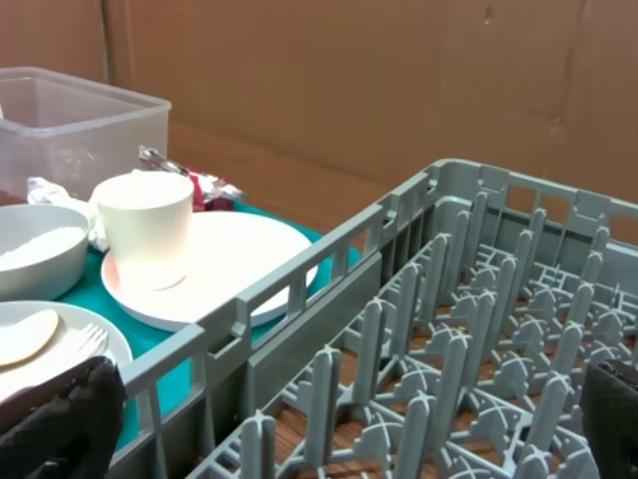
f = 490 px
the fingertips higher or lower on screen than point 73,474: Higher.
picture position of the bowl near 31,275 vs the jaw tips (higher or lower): Higher.
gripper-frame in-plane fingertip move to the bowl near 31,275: 10 inches to the left and 5 inches down.
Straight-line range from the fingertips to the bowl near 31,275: 14 inches.
